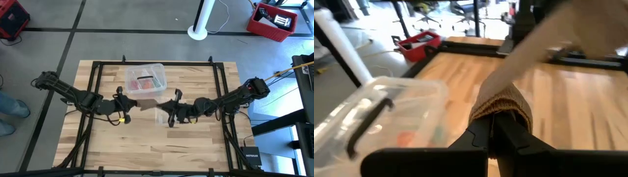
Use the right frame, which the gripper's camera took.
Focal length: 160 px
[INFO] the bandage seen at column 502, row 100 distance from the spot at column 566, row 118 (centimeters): 40.9
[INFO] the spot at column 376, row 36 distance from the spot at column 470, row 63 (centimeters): 361.8
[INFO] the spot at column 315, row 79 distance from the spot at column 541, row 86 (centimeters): 315.6
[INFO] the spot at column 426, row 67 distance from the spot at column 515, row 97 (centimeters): 63.5
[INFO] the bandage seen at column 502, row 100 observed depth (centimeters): 9.8
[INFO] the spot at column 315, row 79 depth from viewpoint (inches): 92.3
